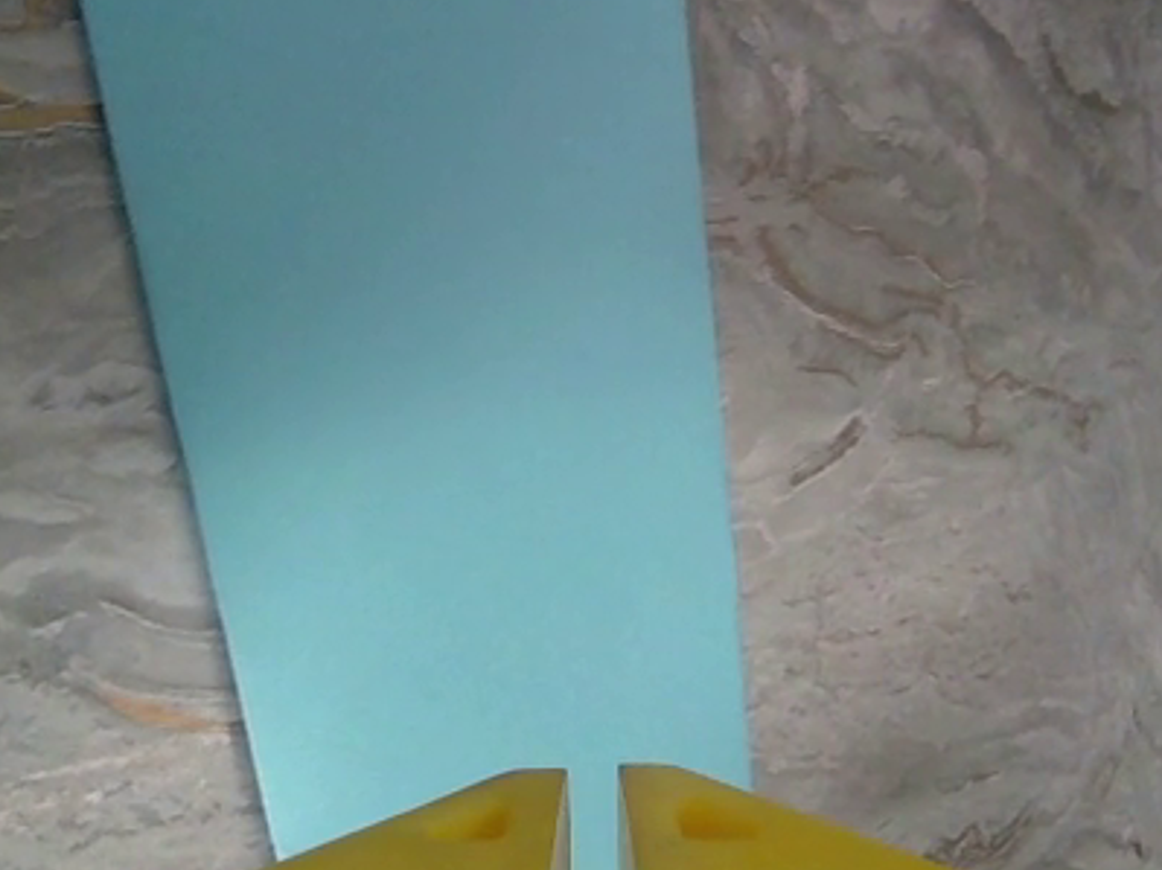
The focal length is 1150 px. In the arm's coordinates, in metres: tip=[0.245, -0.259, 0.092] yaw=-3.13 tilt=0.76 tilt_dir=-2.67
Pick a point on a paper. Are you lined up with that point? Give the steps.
Paper: pixel (412, 280)
Where the gripper would land if lowered straight down: (208, 601)
Gap right in the image ≈ 0.032 m
Gap up in the image ≈ 0.042 m
Image right, in the arm's axes = (cos(yaw), sin(yaw)) = (cos(-3.13), sin(-3.13)) = (-1.000, -0.012)
Image up, in the arm's axes = (-sin(yaw), cos(yaw)) = (0.012, -1.000)
Move = gap right × image right + gap up × image up = 0.032 × (-1.000, -0.012) + 0.042 × (0.012, -1.000) = (-0.031, -0.042) m
Target = tip + move = (0.245, -0.259) + (-0.031, -0.042) = (0.214, -0.301) m
Length of the move = √((-0.031)² + (-0.042)²) = 0.052 m
Lined up (within 0.02 m)? 0.052 ≥ 0.02, so no
